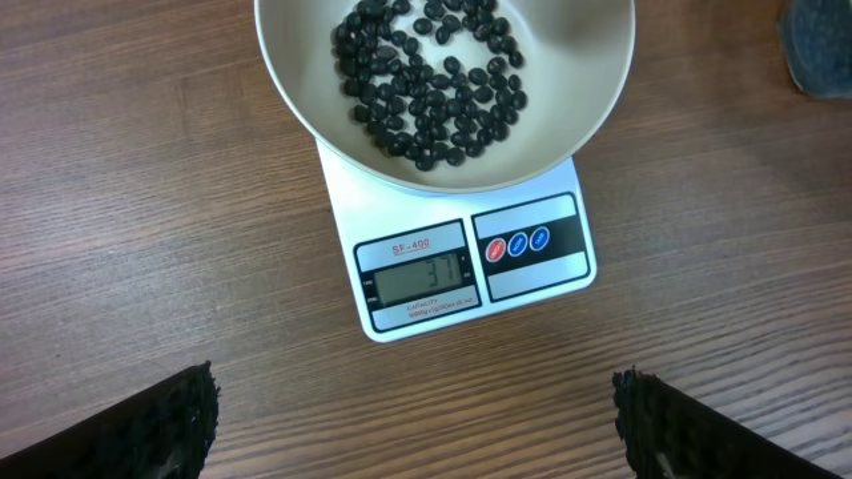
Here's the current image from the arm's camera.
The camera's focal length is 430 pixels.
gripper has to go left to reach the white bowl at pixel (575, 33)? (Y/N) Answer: N
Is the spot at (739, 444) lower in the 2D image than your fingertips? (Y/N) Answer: Y.
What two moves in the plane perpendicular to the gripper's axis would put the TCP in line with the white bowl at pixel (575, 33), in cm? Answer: In the gripper frame, pointing the fingers straight at the white bowl at pixel (575, 33) calls for a shift of 7.9 centimeters to the right and 7.0 centimeters up.
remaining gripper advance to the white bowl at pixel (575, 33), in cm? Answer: Along the gripper's pointing direction, the white bowl at pixel (575, 33) lies ahead of the fingertips by 18.1 centimeters.
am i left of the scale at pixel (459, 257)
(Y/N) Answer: Y
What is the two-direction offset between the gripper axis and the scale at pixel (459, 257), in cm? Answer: The alignment correction needed for the scale at pixel (459, 257) in the end effector's frame is 2.0 centimeters to the right and 5.2 centimeters down.
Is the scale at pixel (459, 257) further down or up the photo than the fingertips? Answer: The scale at pixel (459, 257) is further up in the photo.
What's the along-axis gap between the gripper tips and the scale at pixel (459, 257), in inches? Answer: The forward distance from the fingertips along the gripper's pointing direction to the scale at pixel (459, 257) is 6.3 inches.
